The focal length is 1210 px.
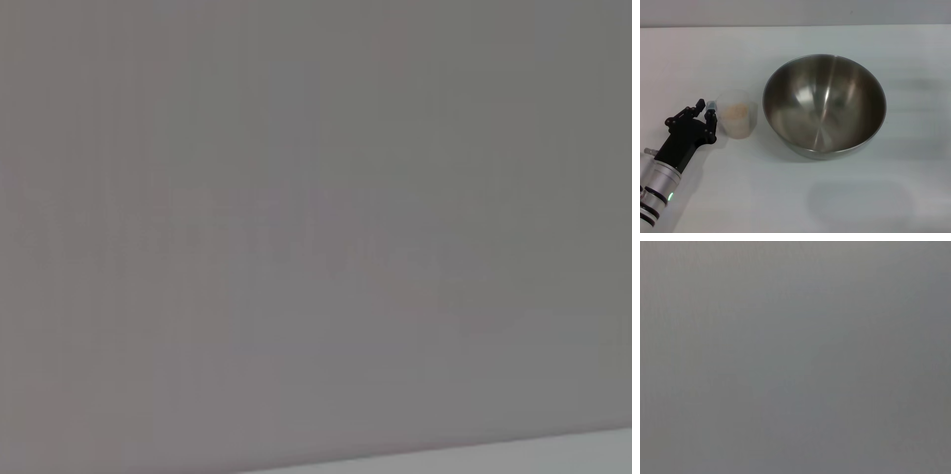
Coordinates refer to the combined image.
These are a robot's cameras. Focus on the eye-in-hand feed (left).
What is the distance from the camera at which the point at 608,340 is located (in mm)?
474

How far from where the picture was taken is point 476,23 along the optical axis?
16.85 inches

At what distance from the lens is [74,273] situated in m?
0.441

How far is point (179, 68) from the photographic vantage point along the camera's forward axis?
42.2 centimetres

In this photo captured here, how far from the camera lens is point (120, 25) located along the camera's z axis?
0.414 metres

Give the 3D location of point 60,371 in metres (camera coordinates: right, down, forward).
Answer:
(-0.092, 0.049, 0.451)

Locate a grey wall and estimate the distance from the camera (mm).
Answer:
(370,78), 431 mm

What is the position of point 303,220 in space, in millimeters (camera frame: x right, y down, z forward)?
(-5, -6, 445)

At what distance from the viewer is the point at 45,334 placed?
446 millimetres

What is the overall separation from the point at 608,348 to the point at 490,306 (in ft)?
0.174

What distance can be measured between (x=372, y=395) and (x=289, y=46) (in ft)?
0.458

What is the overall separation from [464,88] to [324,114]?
5.2 cm

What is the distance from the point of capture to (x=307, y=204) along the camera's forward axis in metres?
0.443

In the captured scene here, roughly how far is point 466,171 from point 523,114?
30 mm

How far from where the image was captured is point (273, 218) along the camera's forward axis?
444mm
